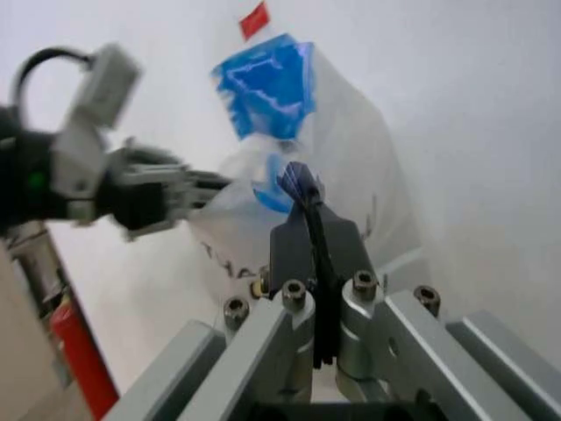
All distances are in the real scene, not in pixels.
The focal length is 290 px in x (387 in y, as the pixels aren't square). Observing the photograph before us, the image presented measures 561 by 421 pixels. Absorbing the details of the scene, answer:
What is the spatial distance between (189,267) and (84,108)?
47.1 cm

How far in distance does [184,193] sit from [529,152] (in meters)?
0.42

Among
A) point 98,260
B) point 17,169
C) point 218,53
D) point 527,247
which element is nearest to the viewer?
point 17,169

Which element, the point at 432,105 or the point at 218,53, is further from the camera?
the point at 218,53

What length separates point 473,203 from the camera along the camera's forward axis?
1.292 feet

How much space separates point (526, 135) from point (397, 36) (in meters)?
0.19

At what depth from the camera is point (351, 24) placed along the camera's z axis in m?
0.40

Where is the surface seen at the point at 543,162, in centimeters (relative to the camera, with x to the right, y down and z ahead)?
(33.3, -4.8, 35.4)

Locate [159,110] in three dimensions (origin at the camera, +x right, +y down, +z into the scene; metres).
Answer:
(-0.239, -0.153, 0.564)

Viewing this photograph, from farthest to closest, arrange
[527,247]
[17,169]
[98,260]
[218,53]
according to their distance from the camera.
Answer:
[98,260]
[218,53]
[527,247]
[17,169]

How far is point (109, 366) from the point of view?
0.89 meters

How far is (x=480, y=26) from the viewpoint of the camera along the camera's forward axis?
1.134 feet

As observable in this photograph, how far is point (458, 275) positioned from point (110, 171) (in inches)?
18.07

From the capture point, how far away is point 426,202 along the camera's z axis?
1.365 feet

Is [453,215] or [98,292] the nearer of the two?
[453,215]

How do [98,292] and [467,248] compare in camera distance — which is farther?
[98,292]

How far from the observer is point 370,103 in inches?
16.13

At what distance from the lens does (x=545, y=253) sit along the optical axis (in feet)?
1.23

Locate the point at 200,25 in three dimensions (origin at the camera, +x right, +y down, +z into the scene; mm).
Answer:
(-135, -242, 486)

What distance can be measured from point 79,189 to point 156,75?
40.6 cm

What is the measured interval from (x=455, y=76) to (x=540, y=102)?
96mm

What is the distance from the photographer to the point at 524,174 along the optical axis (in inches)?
14.35

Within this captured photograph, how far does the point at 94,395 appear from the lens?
0.91m
